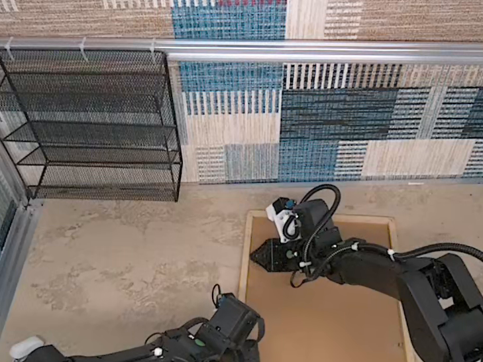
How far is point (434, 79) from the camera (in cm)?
106.9
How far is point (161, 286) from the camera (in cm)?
105.6
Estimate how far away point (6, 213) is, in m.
1.207
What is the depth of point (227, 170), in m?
1.243
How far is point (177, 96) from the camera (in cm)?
108.5
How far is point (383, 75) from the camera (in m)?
1.059
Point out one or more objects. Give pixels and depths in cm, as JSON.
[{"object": "black wire mesh shelf", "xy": [74, 124], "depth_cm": 112.4}]
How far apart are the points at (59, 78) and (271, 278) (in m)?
0.601
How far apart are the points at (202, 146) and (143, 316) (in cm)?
42.8
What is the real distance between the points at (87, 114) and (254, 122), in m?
0.373
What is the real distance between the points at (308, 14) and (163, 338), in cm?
66.0
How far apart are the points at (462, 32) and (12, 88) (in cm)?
89.6
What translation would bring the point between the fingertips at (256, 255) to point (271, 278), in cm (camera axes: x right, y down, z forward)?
3.0, 4.1, -8.1
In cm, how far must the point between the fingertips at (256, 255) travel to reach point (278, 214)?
11.6
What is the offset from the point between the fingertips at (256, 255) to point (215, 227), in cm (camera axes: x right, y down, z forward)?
-9.1, -6.1, 8.1
